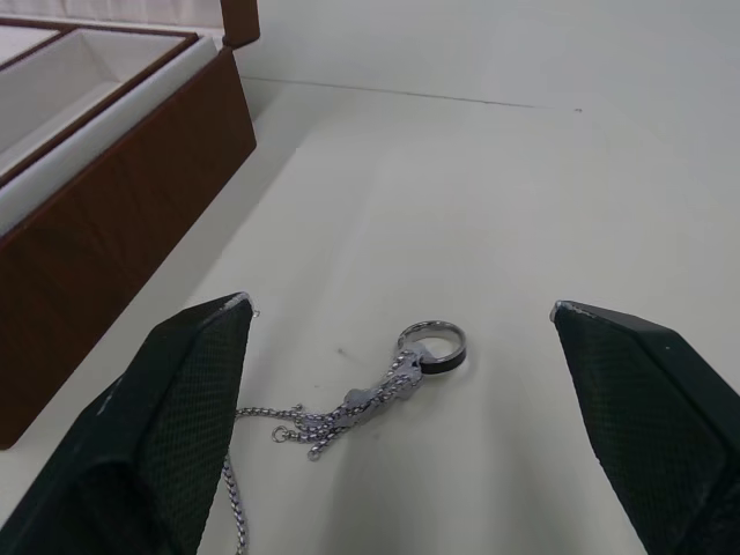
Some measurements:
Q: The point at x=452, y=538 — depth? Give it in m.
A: Roughly 0.112 metres.
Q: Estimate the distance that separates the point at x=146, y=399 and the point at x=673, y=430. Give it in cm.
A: Around 7.5 centimetres, point to point.
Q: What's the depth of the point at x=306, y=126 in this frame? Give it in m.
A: Its depth is about 0.250 metres.
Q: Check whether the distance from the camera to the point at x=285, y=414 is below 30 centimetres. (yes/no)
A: Yes
